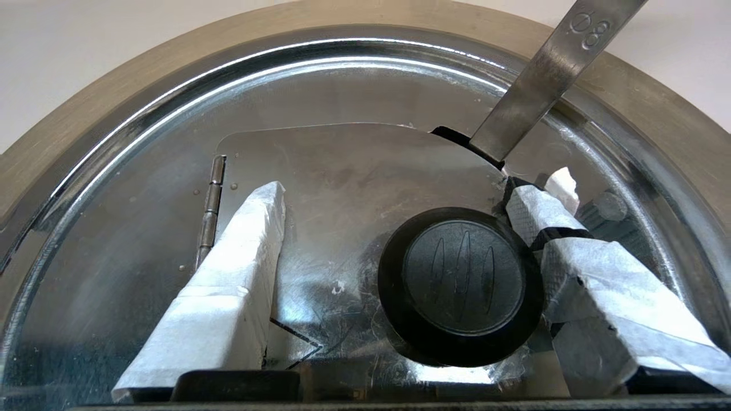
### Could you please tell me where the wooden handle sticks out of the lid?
The handle sticks out at the upper right, but it is metal rather than wooden.

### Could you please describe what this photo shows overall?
The photo is a close view of a shiny, round metal lid with a hinged flap and a round knob on top. A flat metal handle sticks out through a notch near the flap's edge. Gripper fingers wrapped in white tape reach in from the bottom of the view.

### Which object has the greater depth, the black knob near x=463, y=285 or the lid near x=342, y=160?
The lid

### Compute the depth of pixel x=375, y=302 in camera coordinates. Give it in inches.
4.2 inches

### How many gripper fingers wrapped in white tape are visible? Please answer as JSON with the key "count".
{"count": 2}

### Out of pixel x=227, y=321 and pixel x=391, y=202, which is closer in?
Pixel x=227, y=321

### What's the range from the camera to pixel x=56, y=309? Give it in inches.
4.5 inches

